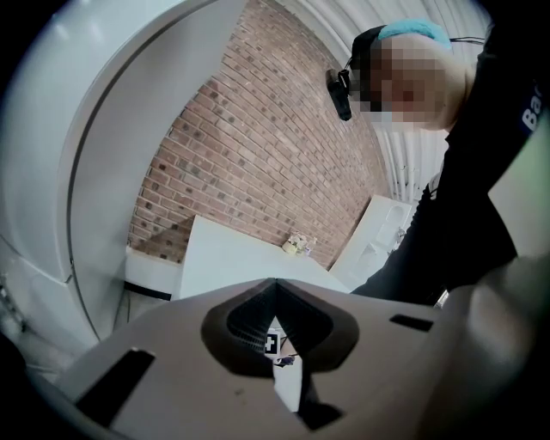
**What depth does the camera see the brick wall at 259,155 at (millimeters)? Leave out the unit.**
753

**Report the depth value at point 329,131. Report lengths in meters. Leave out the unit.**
0.934

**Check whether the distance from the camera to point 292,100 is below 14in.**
nope

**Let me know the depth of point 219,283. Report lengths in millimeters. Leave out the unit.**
351

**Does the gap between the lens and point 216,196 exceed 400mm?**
yep

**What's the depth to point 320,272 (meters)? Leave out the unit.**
1.055

